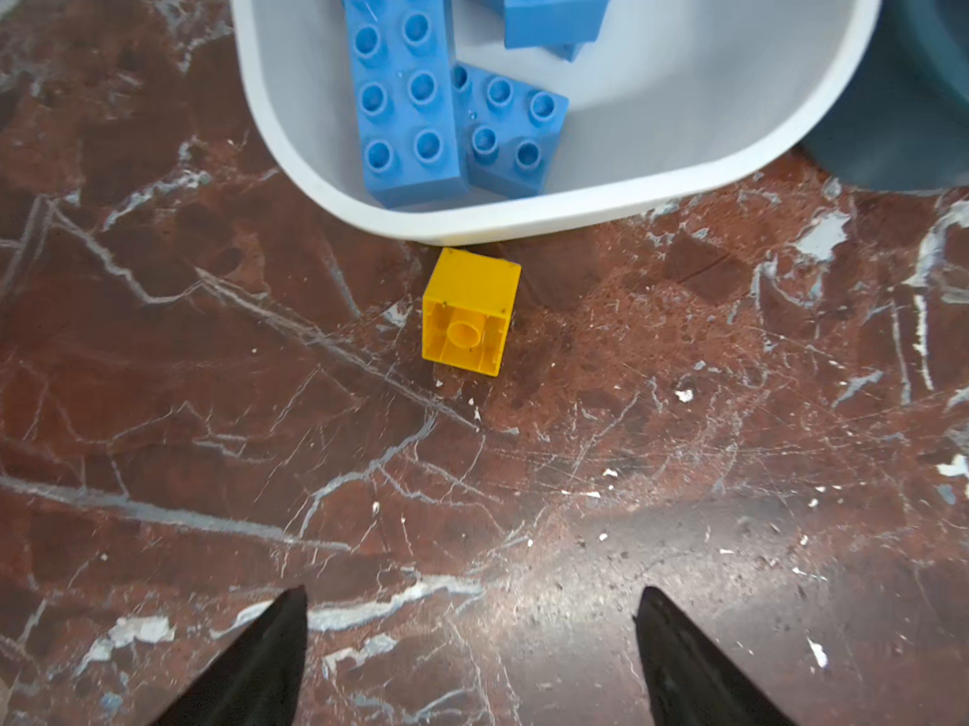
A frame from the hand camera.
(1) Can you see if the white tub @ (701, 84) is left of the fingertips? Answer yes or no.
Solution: No
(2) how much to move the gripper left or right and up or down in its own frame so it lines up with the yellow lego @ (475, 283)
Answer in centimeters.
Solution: 0.2 cm right and 4.6 cm up
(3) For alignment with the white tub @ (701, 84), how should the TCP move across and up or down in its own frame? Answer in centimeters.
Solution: 8.7 cm right and 10.7 cm up
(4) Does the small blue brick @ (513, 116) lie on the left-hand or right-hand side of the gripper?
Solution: Right
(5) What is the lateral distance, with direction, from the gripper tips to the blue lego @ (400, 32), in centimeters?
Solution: 2.1 cm left
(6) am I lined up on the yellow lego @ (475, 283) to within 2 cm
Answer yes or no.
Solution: No
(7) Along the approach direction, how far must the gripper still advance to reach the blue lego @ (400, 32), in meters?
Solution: ~0.095 m
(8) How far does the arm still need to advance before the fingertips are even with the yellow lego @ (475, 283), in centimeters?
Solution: ~8.9 cm
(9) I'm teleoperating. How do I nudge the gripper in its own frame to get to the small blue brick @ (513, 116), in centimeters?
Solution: 1.6 cm right, 9.7 cm up and 11.1 cm forward
